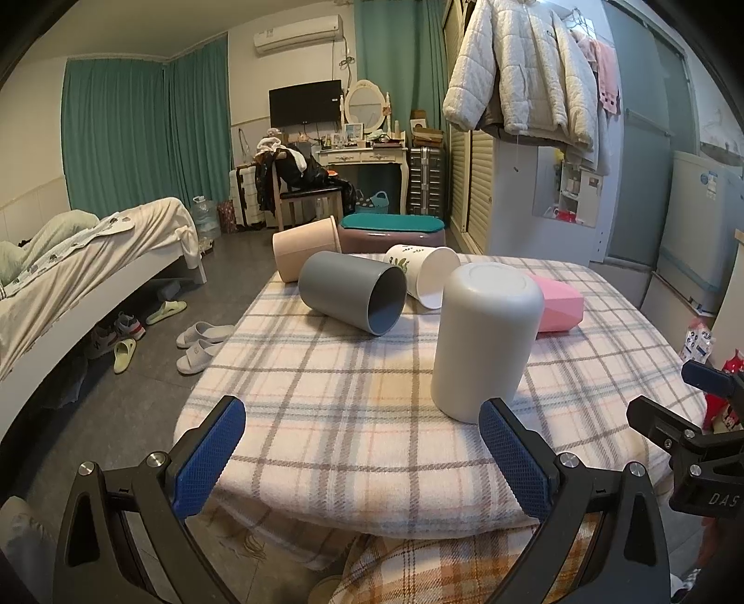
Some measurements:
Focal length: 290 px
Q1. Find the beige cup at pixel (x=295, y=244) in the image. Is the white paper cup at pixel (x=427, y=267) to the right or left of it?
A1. right

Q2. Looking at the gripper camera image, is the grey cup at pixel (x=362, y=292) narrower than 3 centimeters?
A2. nope

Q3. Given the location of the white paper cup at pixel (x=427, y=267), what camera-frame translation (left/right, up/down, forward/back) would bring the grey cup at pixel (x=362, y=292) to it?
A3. right: 7.0 centimeters, up: 3.2 centimeters, forward: 4.5 centimeters

